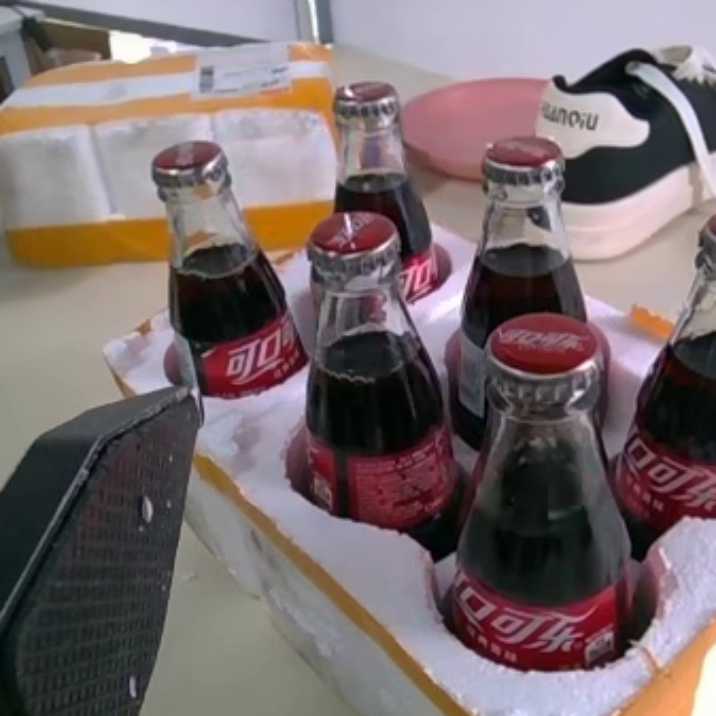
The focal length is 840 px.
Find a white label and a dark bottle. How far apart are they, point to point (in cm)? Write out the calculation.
White label: at (234, 71), depth ≈ 62.7 cm
Dark bottle: at (706, 453), depth ≈ 25.2 cm
Offset in the image plane ≈ 32.1 cm
Depth offset = 62.7 - 25.2 = 37.5 cm
Total distance = √(offset in the image plane² + depth offset²) = √(32.1² + 37.5²) = 49.4 cm
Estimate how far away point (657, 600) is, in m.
0.235
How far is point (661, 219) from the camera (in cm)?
56.3
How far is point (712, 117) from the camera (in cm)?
59.3
